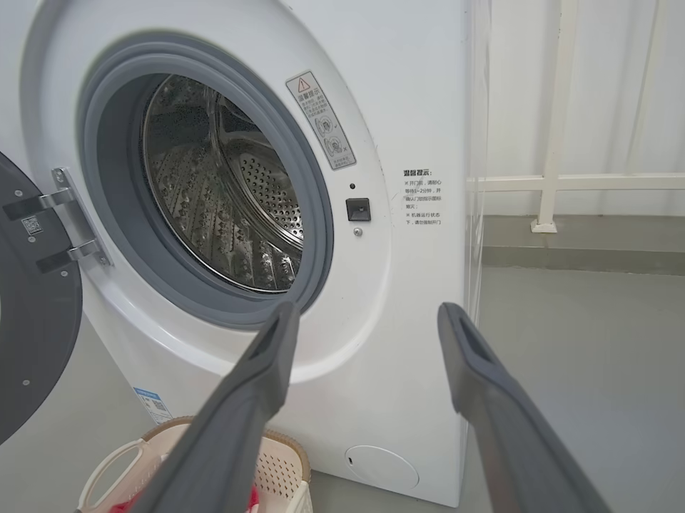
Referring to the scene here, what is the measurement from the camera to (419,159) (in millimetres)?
251

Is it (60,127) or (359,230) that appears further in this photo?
(60,127)

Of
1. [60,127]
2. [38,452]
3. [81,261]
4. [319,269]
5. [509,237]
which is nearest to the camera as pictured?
[319,269]

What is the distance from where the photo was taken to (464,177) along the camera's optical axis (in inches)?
9.73

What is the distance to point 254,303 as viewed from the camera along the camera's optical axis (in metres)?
0.46

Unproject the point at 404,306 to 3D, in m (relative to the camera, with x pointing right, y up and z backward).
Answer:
(0.057, -0.046, -0.318)

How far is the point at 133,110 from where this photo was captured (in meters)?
0.42

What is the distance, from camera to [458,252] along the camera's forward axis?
274mm

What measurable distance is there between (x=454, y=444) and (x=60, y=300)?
1.695 feet

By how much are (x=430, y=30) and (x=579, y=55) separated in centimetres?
79.8

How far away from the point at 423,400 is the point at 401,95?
30.0cm

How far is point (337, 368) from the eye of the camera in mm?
393

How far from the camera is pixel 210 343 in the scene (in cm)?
49.5

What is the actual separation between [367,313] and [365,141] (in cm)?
16.9

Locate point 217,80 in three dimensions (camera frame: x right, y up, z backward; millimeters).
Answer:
(-106, 151, -299)

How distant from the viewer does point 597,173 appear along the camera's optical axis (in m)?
0.86

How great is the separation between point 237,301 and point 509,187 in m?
0.79

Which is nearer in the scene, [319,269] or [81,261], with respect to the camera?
[319,269]

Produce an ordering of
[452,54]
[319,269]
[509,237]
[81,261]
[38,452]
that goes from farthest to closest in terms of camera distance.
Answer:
[509,237], [38,452], [81,261], [319,269], [452,54]

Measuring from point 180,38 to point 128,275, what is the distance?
0.33 meters

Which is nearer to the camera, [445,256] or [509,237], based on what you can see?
[445,256]

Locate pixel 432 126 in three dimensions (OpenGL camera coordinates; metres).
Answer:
(0.063, 0.090, -0.237)

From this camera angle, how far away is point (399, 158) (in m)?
0.26
